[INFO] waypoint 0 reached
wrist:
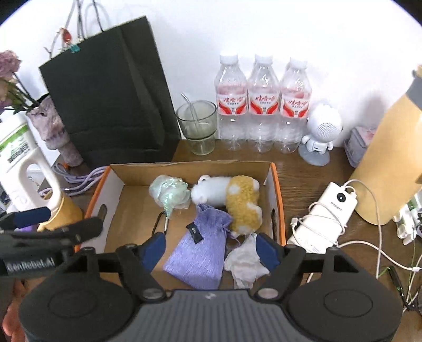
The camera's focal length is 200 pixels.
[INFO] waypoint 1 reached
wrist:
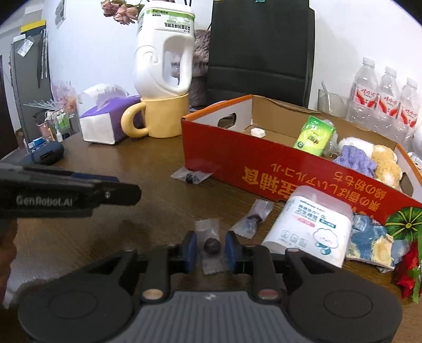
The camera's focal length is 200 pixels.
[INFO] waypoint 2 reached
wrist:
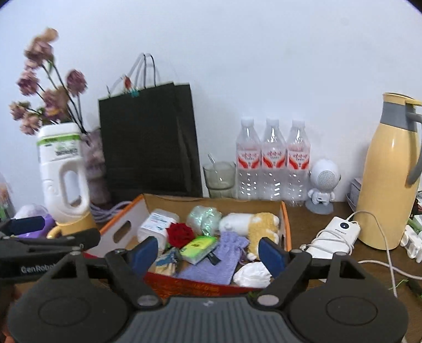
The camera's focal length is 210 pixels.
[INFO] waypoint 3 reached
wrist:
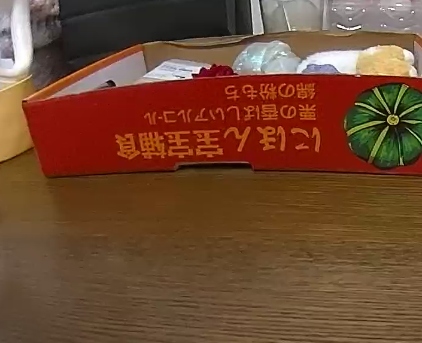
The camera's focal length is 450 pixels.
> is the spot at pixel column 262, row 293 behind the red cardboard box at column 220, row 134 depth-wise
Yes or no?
No.
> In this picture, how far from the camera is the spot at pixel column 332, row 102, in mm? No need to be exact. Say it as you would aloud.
Two hundred seventy-four millimetres.
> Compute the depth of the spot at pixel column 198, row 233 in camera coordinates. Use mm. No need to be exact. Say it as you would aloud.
Two hundred fifty-four millimetres.
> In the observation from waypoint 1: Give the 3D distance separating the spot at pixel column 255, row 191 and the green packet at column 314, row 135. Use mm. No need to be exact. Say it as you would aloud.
One hundred fifty-one millimetres.
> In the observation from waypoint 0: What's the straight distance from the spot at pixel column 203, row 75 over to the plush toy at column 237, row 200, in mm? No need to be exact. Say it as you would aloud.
Two hundred sixty-three millimetres.
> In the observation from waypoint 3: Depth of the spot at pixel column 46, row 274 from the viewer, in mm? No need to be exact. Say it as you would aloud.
Two hundred forty-four millimetres.
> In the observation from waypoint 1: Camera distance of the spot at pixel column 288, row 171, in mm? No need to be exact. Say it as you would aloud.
One hundred eighty-one millimetres.
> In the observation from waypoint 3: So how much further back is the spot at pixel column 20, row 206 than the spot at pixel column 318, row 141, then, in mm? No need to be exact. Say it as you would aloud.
Fifty-one millimetres.
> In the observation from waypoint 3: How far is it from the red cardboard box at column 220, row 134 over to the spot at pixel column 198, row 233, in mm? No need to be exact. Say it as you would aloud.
Eighty-four millimetres.
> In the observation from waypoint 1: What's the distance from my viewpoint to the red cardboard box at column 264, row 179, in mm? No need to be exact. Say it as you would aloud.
Two hundred four millimetres.
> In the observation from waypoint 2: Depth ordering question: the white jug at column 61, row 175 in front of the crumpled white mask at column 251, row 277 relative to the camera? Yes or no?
No.
